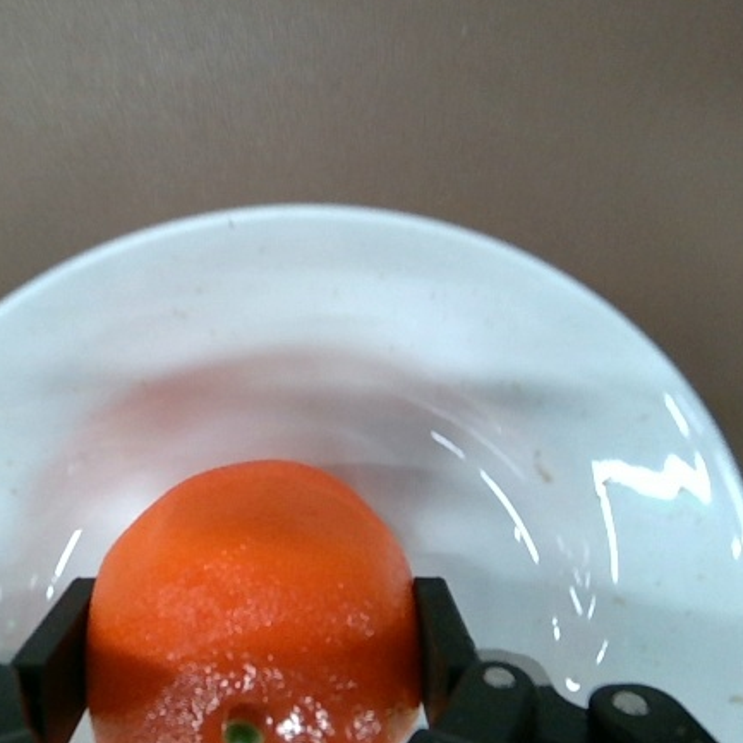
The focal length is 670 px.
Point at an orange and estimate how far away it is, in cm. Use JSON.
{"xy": [247, 592], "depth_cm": 12.3}
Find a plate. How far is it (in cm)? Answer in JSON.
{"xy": [313, 328], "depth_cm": 15.2}
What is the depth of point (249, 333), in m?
0.153
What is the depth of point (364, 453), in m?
0.171
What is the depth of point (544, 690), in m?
0.110
